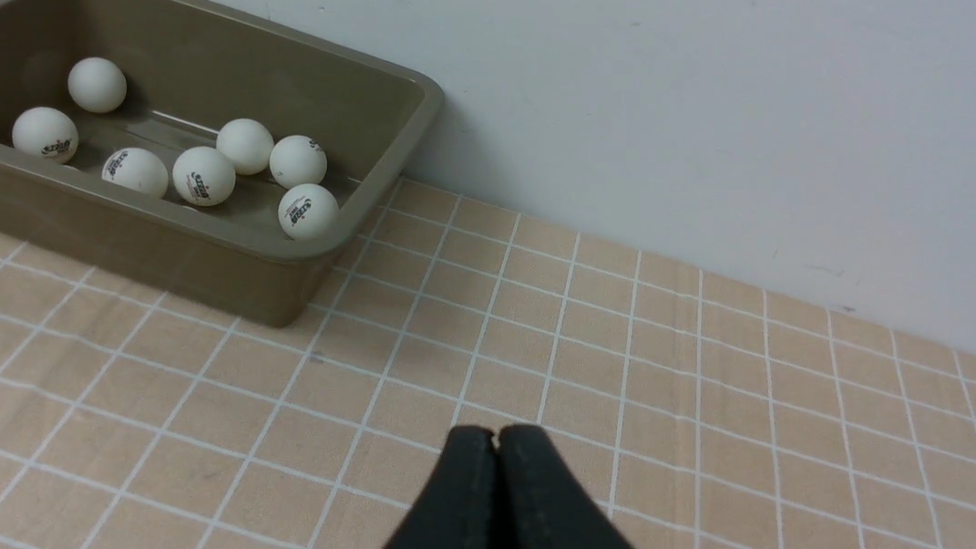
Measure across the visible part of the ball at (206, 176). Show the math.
Real size ≈ 4.0 cm
Endpoints: (172, 176), (235, 176)
Apparent size = 235 - 172 = 63 px
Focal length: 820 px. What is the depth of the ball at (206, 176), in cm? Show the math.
Depth = focal length × real size / apparent size = 820 × 4.0 / 63 = 52.1 cm
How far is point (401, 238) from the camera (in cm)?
58.6
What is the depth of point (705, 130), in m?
0.563
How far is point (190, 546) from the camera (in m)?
0.390
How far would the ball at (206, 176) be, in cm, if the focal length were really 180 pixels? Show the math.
Depth = focal length × real size / apparent size = 180 × 4.0 / 63 = 11.4 cm
